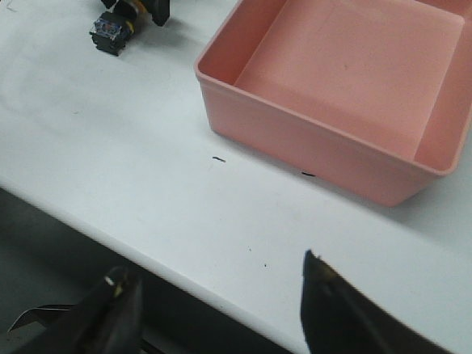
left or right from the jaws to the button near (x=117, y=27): left
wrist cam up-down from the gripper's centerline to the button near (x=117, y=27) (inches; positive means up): 3
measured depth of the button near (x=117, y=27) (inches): 19
